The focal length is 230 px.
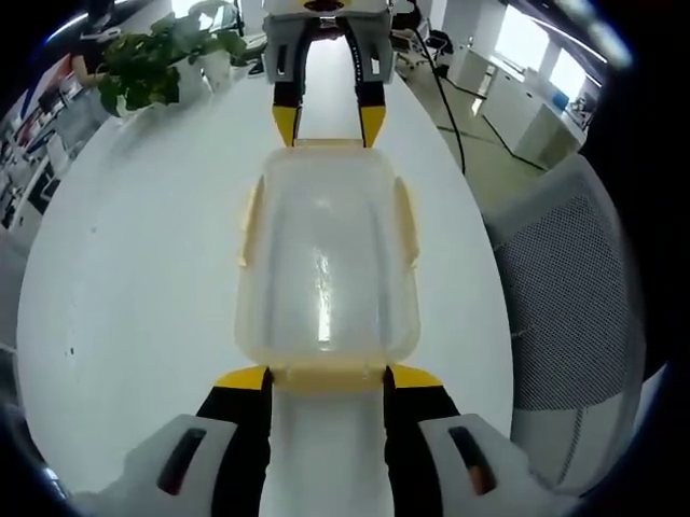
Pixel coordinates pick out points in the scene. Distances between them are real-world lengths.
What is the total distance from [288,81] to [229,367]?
9.73 inches

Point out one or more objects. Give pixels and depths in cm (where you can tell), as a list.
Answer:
- potted plant (151,59)
- white worktop (140,248)
- yellow side latches (248,221)
- grey mesh chair (571,291)
- container (326,259): 18.4 cm

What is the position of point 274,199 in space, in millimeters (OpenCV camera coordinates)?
(-59, -56, 198)

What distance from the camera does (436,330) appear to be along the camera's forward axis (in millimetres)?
193

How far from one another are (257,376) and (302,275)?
97mm

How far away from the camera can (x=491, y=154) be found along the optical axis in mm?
1659

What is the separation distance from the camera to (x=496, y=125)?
6.031ft

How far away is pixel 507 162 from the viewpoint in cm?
165.0

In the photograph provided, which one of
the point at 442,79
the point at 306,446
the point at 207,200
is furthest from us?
the point at 442,79

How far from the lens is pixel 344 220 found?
0.197 metres

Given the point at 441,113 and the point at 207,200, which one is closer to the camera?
the point at 207,200

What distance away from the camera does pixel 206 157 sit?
0.276 m

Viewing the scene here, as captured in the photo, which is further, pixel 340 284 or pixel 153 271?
pixel 153 271

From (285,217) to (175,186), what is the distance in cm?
20.8

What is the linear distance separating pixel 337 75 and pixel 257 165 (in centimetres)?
36.6

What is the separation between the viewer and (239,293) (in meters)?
0.192

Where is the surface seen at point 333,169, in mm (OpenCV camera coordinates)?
(-5, -90, 214)

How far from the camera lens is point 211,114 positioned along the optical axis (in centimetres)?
33.6
